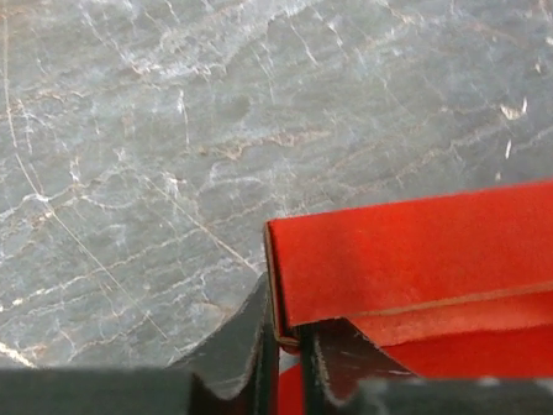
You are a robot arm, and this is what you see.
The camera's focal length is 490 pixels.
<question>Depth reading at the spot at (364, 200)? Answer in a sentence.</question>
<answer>Its depth is about 0.191 meters.</answer>
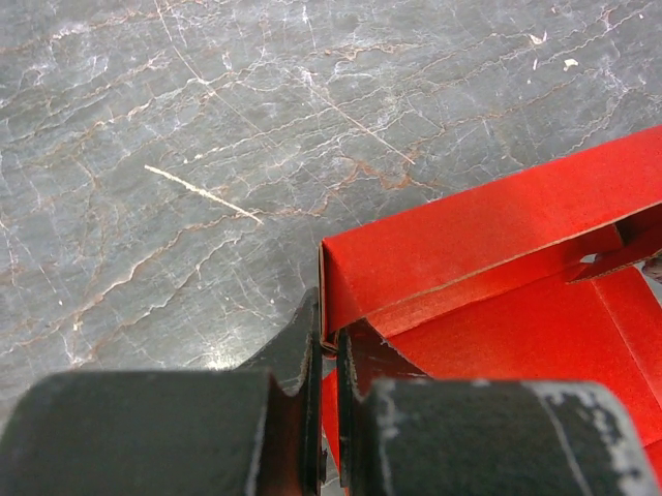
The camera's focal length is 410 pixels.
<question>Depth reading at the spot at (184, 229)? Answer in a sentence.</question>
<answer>Its depth is about 0.207 meters.</answer>
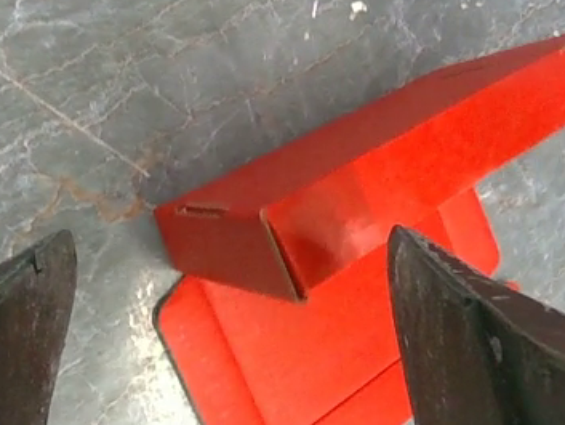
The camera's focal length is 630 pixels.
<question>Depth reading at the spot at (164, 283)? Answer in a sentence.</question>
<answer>Its depth is about 0.226 meters.</answer>
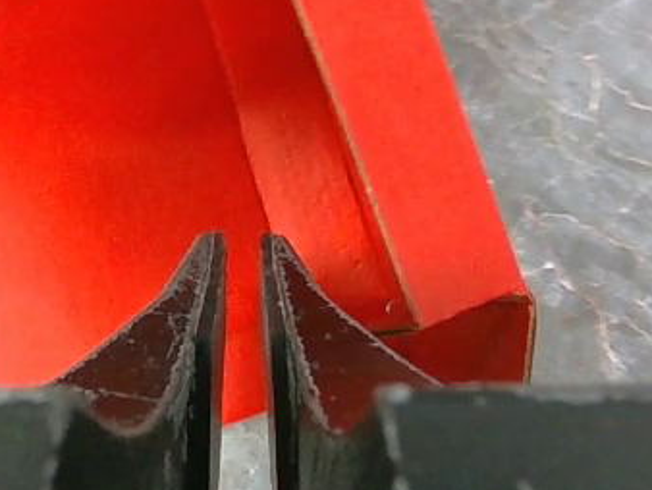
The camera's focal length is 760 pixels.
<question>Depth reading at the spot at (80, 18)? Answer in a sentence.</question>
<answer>Its depth is about 0.201 meters.</answer>
